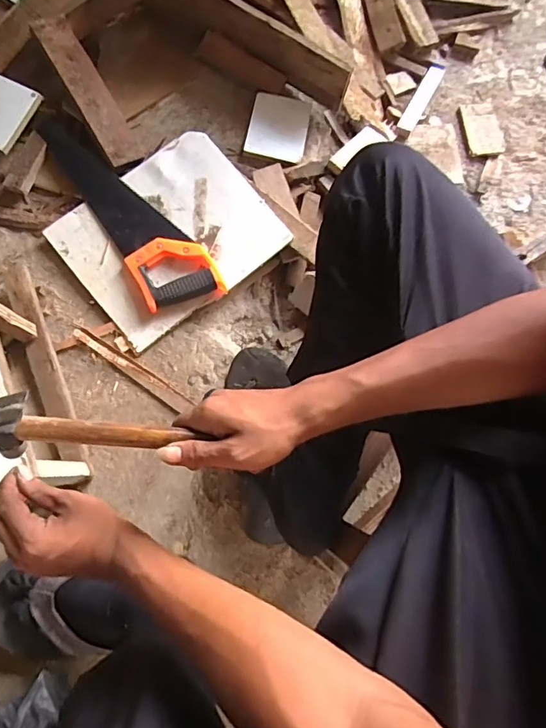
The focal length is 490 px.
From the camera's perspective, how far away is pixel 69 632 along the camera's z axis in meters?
0.597

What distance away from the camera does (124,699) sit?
1.364ft

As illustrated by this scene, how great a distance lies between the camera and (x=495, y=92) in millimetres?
962

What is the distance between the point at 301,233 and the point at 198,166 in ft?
0.668

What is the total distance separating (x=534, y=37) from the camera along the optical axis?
3.287 feet

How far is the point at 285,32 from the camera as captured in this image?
764 mm

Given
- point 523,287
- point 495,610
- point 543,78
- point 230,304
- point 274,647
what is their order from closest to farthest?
point 274,647, point 495,610, point 523,287, point 230,304, point 543,78

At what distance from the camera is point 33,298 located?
0.708m

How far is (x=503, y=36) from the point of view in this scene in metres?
0.980

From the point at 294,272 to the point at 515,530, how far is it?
516 mm

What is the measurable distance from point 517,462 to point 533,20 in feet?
3.496

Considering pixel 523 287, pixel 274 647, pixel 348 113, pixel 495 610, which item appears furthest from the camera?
pixel 348 113

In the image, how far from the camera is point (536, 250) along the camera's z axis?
0.807 meters

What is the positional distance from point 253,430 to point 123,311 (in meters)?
0.410

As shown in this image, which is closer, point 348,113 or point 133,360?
point 133,360

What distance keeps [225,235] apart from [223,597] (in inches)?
20.95

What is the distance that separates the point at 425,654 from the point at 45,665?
0.486m

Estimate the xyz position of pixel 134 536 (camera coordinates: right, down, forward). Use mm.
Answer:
(-126, 150, 448)

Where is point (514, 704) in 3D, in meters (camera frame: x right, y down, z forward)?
(0.152, 0.215, 0.362)

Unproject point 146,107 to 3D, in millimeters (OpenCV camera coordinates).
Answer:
(-235, -474, 838)

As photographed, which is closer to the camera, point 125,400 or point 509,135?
point 125,400

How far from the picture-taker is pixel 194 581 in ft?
1.333

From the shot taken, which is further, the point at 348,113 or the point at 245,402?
the point at 348,113
